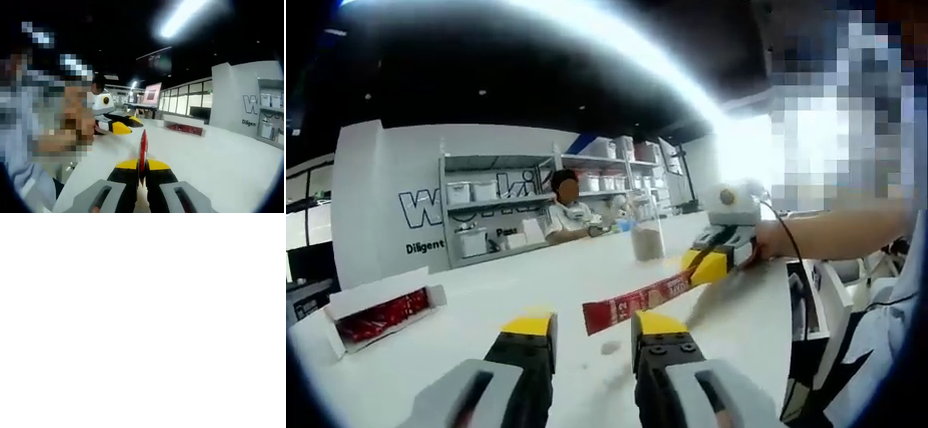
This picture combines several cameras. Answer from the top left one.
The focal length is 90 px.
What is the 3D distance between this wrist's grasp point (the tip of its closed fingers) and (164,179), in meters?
0.07

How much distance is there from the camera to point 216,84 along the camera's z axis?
204.3 centimetres

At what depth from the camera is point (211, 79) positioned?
8.677 feet

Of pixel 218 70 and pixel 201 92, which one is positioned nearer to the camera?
pixel 218 70

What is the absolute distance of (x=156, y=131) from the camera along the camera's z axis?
480 mm

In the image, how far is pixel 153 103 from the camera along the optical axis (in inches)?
37.25

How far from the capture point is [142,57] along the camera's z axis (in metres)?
1.06

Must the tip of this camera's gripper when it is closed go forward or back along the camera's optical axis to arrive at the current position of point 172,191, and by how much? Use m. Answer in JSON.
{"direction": "back", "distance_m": 0.082}

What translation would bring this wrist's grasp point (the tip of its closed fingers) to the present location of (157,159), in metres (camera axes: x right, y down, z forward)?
(0.022, 0.049, 0.068)

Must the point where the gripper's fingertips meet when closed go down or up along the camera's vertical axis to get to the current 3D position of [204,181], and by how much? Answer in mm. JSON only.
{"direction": "down", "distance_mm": 63}

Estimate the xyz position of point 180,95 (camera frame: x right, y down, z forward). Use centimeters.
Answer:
(197.3, -95.2, 452.6)

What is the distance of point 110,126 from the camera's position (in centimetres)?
21.5

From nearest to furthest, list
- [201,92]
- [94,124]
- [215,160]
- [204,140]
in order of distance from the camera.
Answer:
[215,160], [94,124], [204,140], [201,92]

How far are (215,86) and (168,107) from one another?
3.12 meters

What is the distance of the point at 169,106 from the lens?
5.00 metres

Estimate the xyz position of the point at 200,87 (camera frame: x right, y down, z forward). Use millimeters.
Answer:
(2404, -1093, 3242)

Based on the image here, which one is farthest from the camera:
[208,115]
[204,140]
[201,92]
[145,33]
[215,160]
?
[201,92]

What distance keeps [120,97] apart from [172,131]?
4839 millimetres

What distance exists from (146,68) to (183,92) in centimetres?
392.9

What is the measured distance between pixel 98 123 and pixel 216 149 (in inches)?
16.32

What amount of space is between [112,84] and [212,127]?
4.94 m

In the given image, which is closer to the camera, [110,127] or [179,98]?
[110,127]

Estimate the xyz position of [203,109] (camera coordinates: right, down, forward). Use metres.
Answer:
(2.164, -0.162, 2.814)

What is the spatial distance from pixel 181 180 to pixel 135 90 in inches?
207.06

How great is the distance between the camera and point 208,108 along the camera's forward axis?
101.90 inches

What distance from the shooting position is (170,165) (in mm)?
169

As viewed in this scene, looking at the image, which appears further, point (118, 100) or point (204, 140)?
point (118, 100)
